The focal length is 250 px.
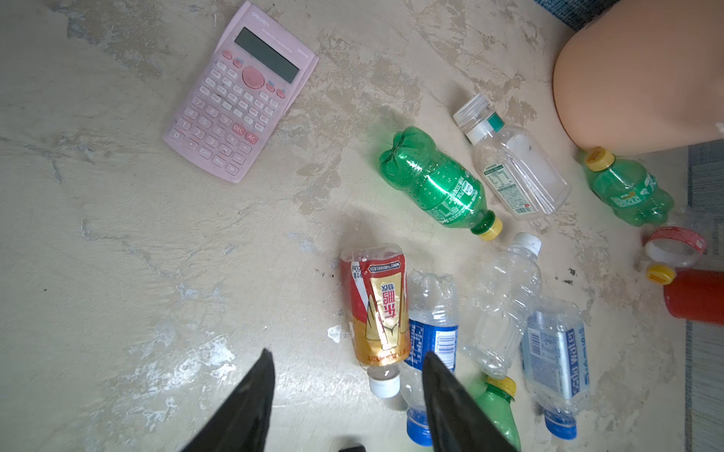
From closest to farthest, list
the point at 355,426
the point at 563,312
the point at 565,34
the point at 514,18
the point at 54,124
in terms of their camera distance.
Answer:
the point at 54,124
the point at 355,426
the point at 563,312
the point at 514,18
the point at 565,34

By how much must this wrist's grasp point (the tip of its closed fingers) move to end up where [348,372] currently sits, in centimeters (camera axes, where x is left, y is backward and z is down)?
(-0.2, -17.4, 10.2)

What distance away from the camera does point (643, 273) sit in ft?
1.523

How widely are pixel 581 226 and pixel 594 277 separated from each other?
81mm

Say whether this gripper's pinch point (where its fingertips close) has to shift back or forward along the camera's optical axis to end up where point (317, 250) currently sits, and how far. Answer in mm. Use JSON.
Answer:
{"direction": "forward", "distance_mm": 173}

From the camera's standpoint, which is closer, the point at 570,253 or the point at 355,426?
the point at 355,426

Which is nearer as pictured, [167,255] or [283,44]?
[167,255]

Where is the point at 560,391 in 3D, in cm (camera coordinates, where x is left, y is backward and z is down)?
(-25.8, -30.5, 19.5)

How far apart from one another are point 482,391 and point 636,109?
1.305 ft

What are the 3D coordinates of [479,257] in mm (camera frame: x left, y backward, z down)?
(-176, -339, 49)

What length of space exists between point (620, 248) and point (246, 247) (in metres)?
0.616

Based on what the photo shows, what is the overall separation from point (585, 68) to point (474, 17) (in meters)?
0.175

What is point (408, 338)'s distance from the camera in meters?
0.238

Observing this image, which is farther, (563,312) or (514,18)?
(514,18)

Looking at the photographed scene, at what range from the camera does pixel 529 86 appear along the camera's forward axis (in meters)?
0.396

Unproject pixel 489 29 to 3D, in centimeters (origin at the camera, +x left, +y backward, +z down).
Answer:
(-21.2, -37.6, -26.4)

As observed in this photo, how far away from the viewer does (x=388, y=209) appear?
0.299 m

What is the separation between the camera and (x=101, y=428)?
200mm

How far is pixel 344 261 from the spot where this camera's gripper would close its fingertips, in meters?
0.152

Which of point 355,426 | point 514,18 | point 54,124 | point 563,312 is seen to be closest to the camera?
point 54,124

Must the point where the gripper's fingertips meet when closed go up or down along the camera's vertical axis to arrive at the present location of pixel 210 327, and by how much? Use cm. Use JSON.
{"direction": "down", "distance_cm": 4.2}

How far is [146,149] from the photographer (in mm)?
224

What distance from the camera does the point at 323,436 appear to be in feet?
0.838

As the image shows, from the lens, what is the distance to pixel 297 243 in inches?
10.27

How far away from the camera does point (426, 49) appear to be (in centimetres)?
33.4

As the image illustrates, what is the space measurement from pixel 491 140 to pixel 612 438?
19.37 inches

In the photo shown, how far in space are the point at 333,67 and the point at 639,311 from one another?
64.6cm
